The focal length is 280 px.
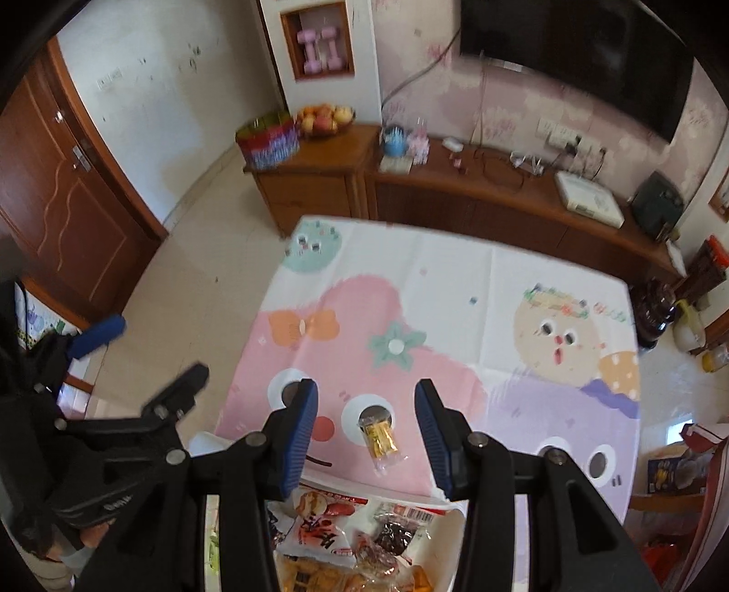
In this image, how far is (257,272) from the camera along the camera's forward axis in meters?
1.298

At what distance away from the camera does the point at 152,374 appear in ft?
3.613

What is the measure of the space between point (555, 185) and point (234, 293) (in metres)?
1.591

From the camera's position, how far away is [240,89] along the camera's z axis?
1666mm

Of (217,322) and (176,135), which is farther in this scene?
(176,135)

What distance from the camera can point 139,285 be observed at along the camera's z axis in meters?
1.400

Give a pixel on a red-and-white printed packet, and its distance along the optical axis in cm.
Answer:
[318,523], 22.6 cm

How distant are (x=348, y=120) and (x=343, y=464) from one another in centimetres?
115.3

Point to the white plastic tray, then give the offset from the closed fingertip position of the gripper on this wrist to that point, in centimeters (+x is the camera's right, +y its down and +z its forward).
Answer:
[449,523], offset (9.3, 19.9, 10.9)

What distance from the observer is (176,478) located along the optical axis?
0.178 ft

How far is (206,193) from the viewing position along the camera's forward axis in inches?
68.66

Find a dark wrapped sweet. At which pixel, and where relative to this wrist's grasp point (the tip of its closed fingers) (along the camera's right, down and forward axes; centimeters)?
(393,533), offset (3.1, 21.6, 11.7)

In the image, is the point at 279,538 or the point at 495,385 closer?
the point at 279,538

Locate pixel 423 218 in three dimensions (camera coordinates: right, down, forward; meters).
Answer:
(0.253, -0.421, 1.167)

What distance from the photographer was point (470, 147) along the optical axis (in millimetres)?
1074

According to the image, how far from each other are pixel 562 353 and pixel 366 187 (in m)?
0.969

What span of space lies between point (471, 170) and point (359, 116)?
1.835 ft

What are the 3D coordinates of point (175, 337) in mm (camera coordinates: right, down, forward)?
(-969, 119, 1180)

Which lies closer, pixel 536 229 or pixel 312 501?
pixel 312 501

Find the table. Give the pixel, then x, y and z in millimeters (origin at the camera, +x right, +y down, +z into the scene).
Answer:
[455,283], at (137, -47, 408)

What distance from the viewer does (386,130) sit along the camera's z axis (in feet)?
3.210
